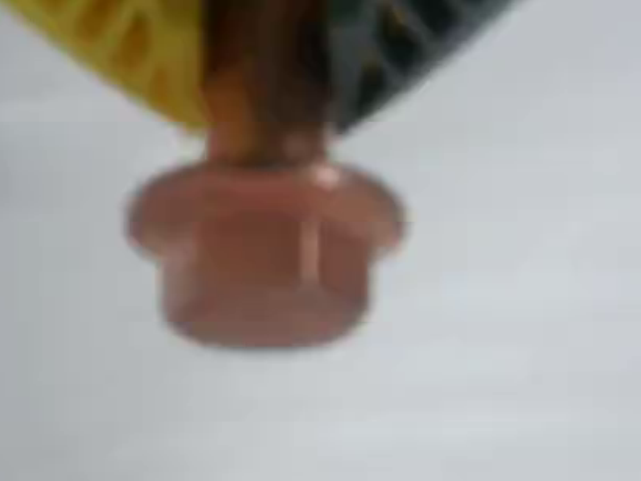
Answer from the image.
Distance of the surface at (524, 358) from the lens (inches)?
Its depth is about 10.7 inches.
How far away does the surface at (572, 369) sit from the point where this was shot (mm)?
Close to 269 millimetres.
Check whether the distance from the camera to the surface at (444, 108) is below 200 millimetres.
No
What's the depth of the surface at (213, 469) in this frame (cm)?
Its depth is about 28.1 centimetres.
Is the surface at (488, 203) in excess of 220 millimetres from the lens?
Yes
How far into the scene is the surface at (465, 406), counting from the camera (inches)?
10.7 inches.
